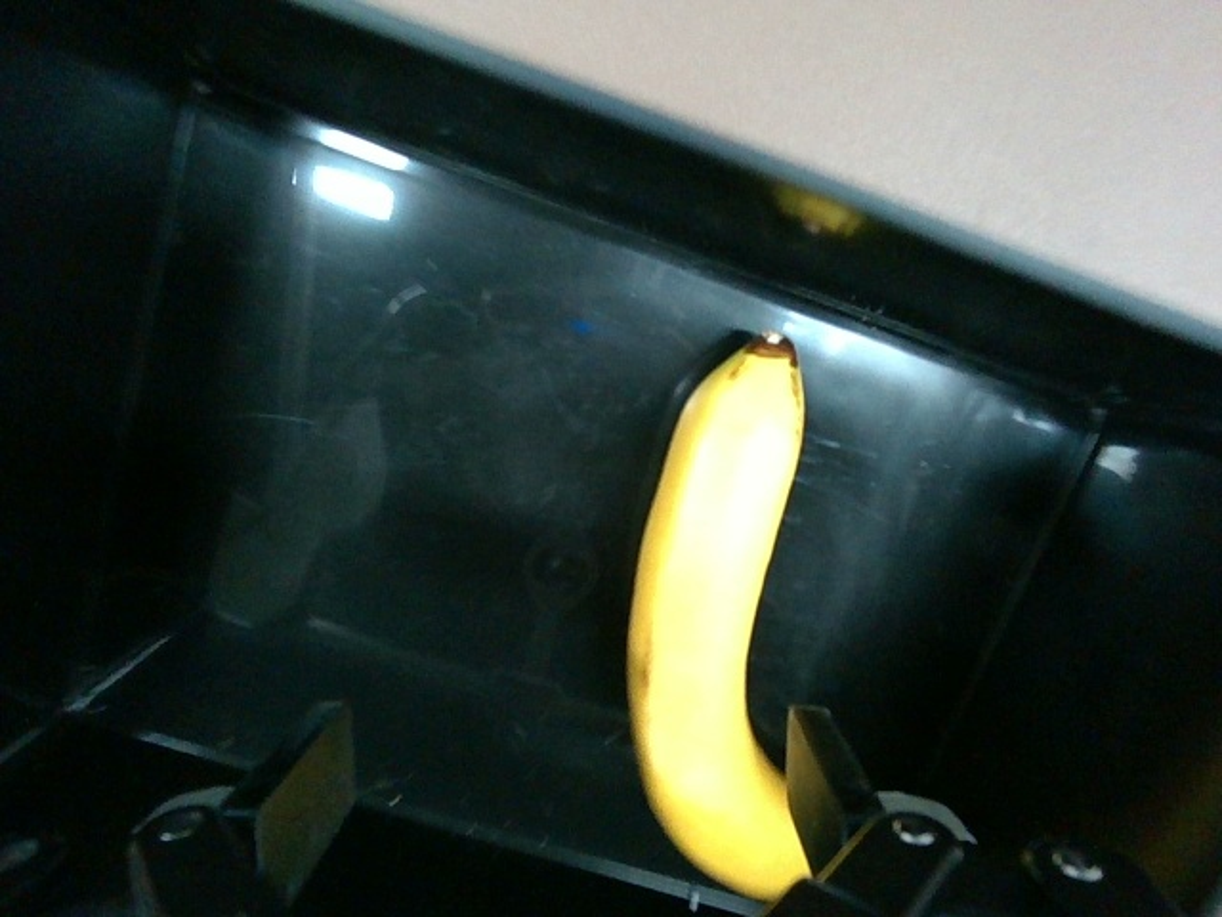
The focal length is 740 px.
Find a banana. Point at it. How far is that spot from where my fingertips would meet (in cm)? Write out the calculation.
Where the fingertips would meet: pixel (570, 746), depth ≈ 16.4 cm
Banana: pixel (715, 791), depth ≈ 22.2 cm
Forward = object depth − fingertip depth = 22.2 − 16.4 = 5.8 cm
Right of the fingertips ≈ 4.0 cm
Down from the fingertips ≈ 3.6 cm
Total distance = √(forward² + right² + down²) = √(5.8² + 4.0² + 3.6²) = 7.9 cm
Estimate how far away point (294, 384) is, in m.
0.235
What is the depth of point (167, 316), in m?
0.229
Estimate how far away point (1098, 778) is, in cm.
20.9
